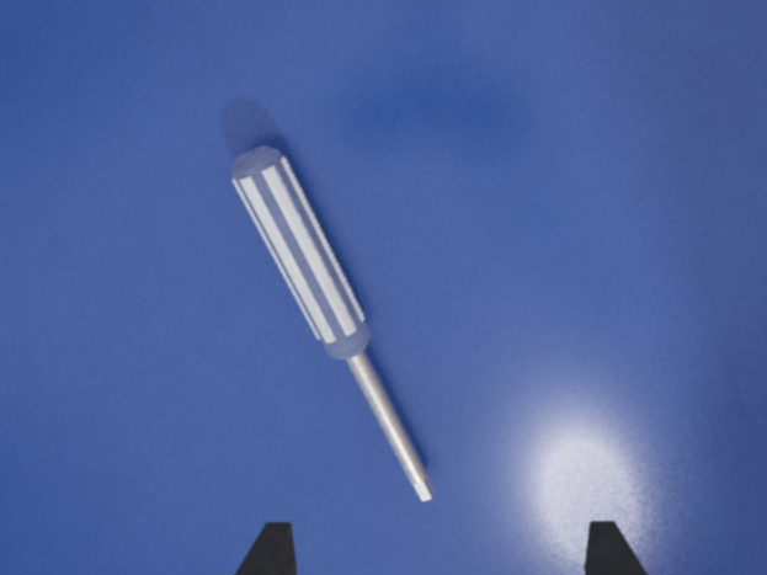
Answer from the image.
the screwdriver lateral displacement from the fingertips: 0.039 m to the left.
pixel (107, 154) offset from gripper (L/R): 0.107 m to the left.
in-plane offset from the tool axis to pixel (209, 68): 0.070 m to the left, 0.062 m up.
Image-frame vertical shift to point the jaws at pixel (107, 154): Up.
axial distance tip to pixel (107, 154): 0.130 m.
measured fingertip distance to pixel (712, 394): 0.181 m.
